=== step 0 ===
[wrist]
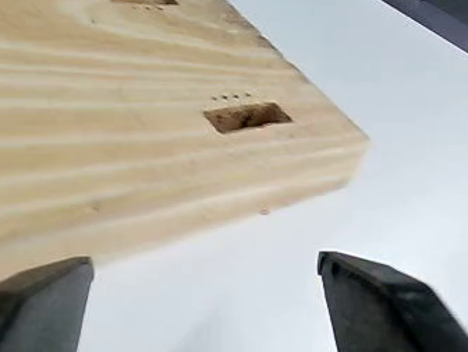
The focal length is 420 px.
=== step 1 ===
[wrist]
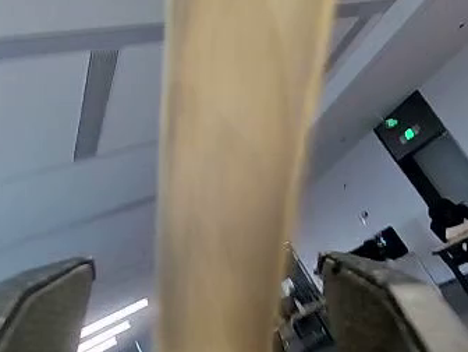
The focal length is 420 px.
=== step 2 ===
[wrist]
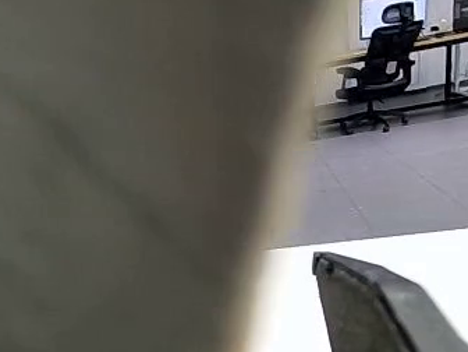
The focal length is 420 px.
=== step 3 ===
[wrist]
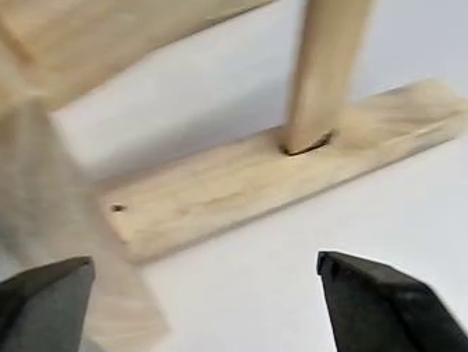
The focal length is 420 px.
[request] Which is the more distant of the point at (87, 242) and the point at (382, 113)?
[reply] The point at (382, 113), by depth.
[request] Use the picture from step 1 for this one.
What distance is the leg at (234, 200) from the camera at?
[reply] Around 8.5 centimetres.
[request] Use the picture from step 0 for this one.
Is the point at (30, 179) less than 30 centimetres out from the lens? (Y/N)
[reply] Y
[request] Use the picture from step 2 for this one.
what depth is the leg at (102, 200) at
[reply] It's about 5.6 centimetres away.
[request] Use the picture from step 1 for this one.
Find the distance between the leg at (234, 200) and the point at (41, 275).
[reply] 4.0 centimetres or so.
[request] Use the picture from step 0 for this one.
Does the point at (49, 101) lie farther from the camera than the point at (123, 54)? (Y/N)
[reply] N
